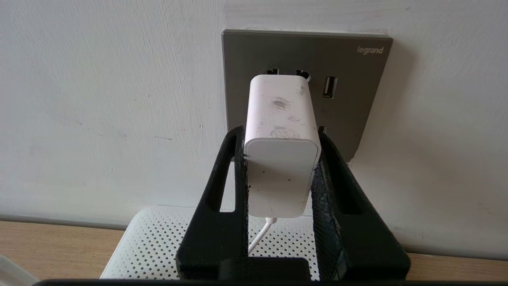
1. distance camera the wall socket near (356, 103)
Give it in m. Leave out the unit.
0.152
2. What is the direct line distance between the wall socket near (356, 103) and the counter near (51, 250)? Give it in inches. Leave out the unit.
12.3
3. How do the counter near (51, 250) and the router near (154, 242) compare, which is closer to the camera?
router
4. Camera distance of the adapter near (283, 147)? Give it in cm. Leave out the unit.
10.1
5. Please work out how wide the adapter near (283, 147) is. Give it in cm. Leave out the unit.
3.0
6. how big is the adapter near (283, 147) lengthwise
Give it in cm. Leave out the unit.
7.1
